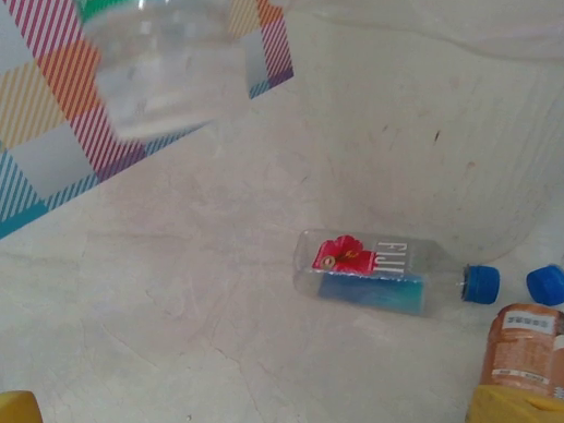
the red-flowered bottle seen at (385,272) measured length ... 160 mm
